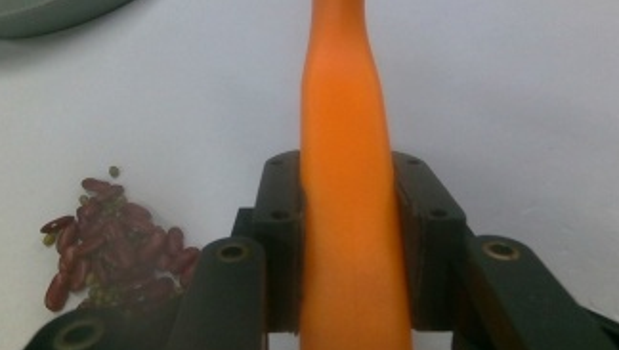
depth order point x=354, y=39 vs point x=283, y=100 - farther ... point x=283, y=100
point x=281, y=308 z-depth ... 7.8 cm
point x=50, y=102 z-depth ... 25.0 cm
